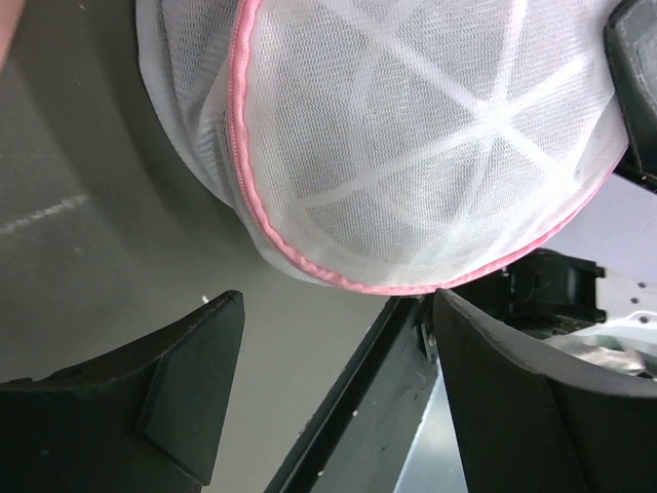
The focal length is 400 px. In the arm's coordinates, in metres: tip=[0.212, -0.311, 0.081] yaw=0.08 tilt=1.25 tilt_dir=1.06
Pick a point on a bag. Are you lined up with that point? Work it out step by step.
Bag: at (411, 134)
Spot straight below the gripper: (204, 291)
Offset right in the picture ~ -0.009 m (measured parallel to the ground, though from here the point appears right of the landing spot)
Offset up in the picture ~ 0.053 m
Picture right, in the arm's axes = (cos(yaw), sin(yaw)) = (cos(0.08), sin(0.08)) = (0.997, 0.080)
Picture up, in the arm's axes = (-sin(yaw), cos(yaw)) = (-0.080, 0.997)
Move = offset right * picture right + offset up * picture up = -0.009 * (0.997, 0.080) + 0.053 * (-0.080, 0.997) = (-0.013, 0.052) m
Target = tip + move = (0.212, -0.311) + (-0.013, 0.052) = (0.199, -0.259) m
Length of the move = sqrt((-0.013)**2 + 0.052**2) = 0.054 m
Lined up (within 0.02 m)? 0.054 >= 0.02, so no
